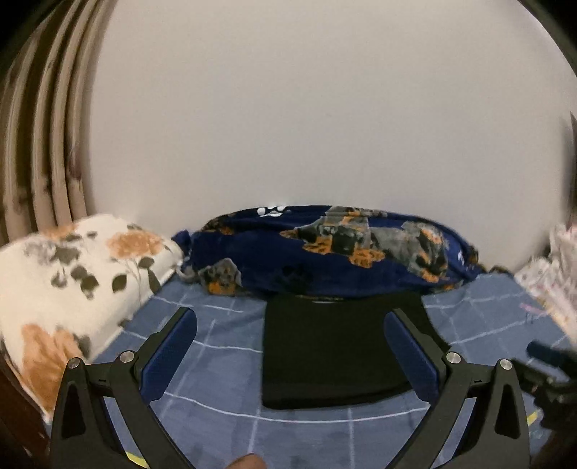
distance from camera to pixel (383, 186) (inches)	21.4
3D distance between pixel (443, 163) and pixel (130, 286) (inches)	33.9
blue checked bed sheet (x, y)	(216, 360)
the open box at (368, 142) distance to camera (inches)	not in view
